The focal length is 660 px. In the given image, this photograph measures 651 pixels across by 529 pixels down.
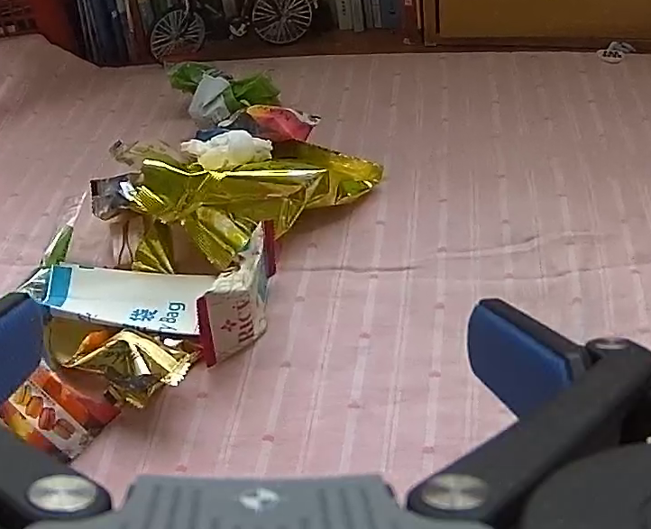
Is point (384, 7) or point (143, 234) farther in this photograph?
point (384, 7)

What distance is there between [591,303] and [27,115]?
0.541 metres

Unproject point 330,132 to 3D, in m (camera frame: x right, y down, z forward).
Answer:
(0.005, -0.109, 0.554)

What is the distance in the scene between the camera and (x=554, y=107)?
1.787ft

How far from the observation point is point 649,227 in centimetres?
44.2

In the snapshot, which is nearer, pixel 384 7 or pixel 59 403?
pixel 59 403

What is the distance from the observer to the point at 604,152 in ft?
1.637

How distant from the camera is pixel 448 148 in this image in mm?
524

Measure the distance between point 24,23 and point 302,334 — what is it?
479 millimetres

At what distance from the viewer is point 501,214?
46.9 cm

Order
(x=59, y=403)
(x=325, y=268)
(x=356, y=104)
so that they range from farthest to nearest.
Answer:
(x=356, y=104) → (x=325, y=268) → (x=59, y=403)

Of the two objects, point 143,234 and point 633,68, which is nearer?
point 143,234

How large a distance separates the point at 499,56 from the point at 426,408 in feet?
1.239

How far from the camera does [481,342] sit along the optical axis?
13.1 centimetres

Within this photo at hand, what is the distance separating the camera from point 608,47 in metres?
0.598

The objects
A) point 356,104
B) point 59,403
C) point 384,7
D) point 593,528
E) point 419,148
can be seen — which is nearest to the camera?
point 593,528

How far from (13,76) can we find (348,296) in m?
0.433

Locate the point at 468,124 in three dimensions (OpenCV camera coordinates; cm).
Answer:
(12.0, -11.3, 54.3)

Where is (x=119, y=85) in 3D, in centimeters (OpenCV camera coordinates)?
(-20.9, -17.9, 64.2)

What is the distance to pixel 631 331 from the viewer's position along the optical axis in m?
0.390

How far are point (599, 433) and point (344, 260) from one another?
378 millimetres

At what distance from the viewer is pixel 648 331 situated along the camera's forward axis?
388 mm

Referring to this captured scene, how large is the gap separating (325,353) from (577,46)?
414mm
